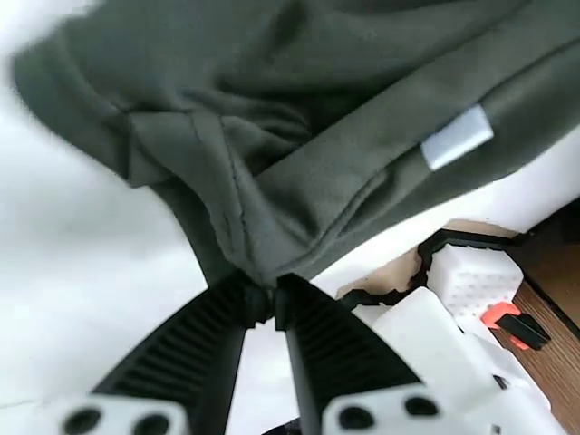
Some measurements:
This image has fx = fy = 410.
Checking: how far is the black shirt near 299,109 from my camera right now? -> About 12.1 cm.
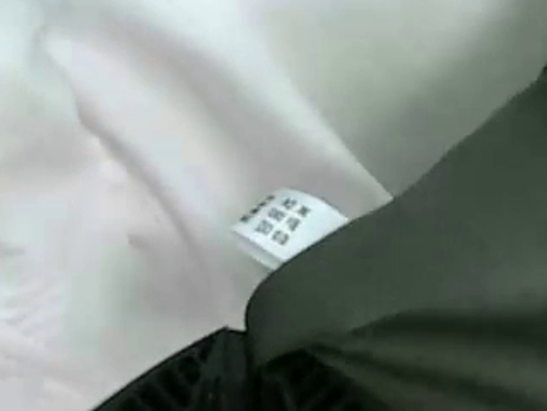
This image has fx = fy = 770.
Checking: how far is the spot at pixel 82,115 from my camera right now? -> About 20.9 cm.
